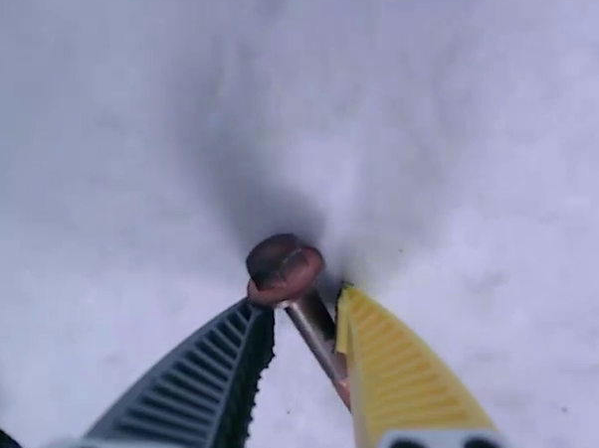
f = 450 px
What depth would a depth sensor at the camera report for the spot at pixel 144,85?
~10.8 centimetres
What distance separates the spot at pixel 264,150 from the spot at pixel 513,205?
~6.3 centimetres
Could you estimate how far the spot at pixel 513,205 is from the camera?
~11.1 centimetres
